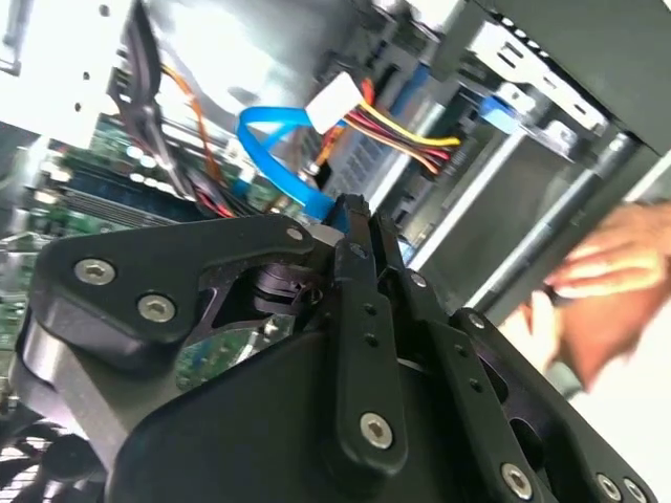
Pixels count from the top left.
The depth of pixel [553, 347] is 48.3 cm.
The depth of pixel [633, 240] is 41.9 cm.
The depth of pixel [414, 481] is 6.5 cm.
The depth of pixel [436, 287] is 27.1 cm.
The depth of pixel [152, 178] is 28.5 cm.
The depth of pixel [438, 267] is 28.0 cm.
